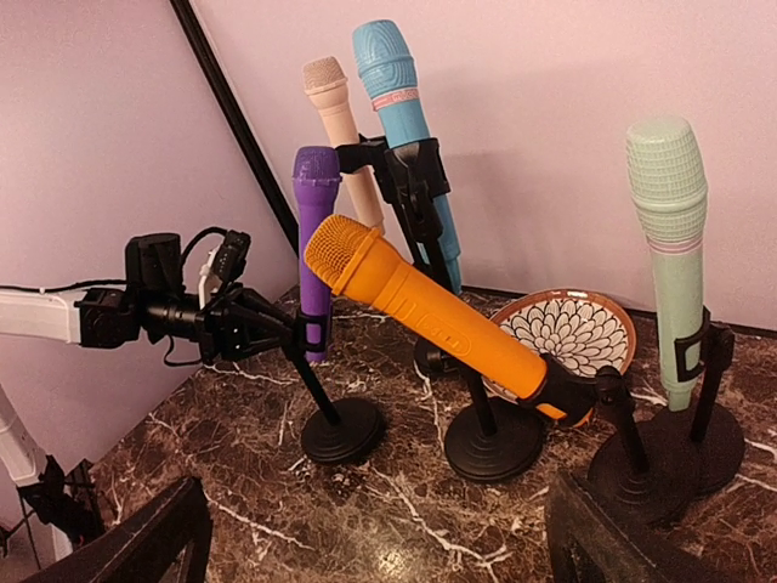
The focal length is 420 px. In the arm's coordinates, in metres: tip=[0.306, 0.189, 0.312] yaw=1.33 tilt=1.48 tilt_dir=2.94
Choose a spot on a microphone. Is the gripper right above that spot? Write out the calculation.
Microphone: pixel (668, 179)
Going straight down, the gripper lands: below the image
Gap right in the image ≈ 0.150 m
Gap up in the image ≈ 0.115 m
Image right, in the arm's axes = (cos(yaw), sin(yaw)) = (cos(1.33), sin(1.33)) = (0.238, 0.971)
Image up, in the arm's axes = (-sin(yaw), cos(yaw)) = (-0.971, 0.238)
Move = gap right × image right + gap up × image up = 0.150 × (0.238, 0.971) + 0.115 × (-0.971, 0.238) = (-0.076, 0.173) m
New position = tip + move = (0.306, 0.189) + (-0.076, 0.173) = (0.230, 0.362) m
Length of the move = √((-0.076)² + 0.173²) = 0.189 m
Lined up (within 0.02 m)? 0.189 ≥ 0.02, so no
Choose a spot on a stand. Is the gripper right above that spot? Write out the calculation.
Stand: pixel (646, 470)
Going straight down, the gripper lands: below the image
Gap right in the image ≈ 0.158 m
Gap up in the image ≈ 0.120 m
Image right, in the arm's axes = (cos(yaw), sin(yaw)) = (cos(1.33), sin(1.33)) = (0.238, 0.971)
Image up, in the arm's axes = (-sin(yaw), cos(yaw)) = (-0.971, 0.238)
Move = gap right × image right + gap up × image up = 0.158 × (0.238, 0.971) + 0.120 × (-0.971, 0.238) = (-0.079, 0.182) m
New position = tip + move = (0.306, 0.189) + (-0.079, 0.182) = (0.227, 0.371) m
Length of the move = √((-0.079)² + 0.182²) = 0.198 m
Lined up (within 0.02 m)? 0.198 ≥ 0.02, so no
